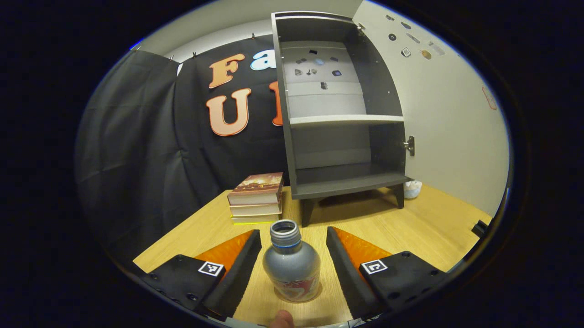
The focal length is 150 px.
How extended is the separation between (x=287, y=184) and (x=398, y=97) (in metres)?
0.742

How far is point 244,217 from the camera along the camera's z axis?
1.502 ft

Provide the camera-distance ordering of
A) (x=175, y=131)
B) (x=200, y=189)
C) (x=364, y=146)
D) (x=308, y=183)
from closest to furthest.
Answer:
(x=308, y=183), (x=364, y=146), (x=175, y=131), (x=200, y=189)

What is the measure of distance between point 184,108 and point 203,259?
1.089 meters

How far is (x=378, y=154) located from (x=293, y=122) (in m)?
0.415

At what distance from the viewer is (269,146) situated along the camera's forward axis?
2.664ft

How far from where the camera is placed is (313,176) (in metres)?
0.506

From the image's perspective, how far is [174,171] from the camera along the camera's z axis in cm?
70.0

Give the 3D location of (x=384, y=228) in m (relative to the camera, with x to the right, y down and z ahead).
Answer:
(0.253, 0.197, 0.324)

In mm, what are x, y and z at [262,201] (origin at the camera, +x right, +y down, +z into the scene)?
(-104, 127, 453)

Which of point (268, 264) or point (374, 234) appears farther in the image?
point (374, 234)

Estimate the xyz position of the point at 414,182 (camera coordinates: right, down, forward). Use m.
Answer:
(0.435, 0.067, 0.399)

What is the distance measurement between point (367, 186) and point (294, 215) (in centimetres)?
27.5

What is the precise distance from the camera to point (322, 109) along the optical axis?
61.4cm

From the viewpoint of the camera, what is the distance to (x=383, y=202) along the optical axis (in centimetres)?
46.7

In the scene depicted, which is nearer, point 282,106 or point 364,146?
point 282,106

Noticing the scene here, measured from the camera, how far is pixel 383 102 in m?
0.440

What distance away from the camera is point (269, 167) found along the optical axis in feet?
2.764

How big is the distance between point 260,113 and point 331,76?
45.2 cm

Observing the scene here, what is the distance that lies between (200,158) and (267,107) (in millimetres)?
581

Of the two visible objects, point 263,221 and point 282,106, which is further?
point 263,221

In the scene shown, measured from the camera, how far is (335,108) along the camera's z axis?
0.612m

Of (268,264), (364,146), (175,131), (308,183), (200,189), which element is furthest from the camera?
(200,189)
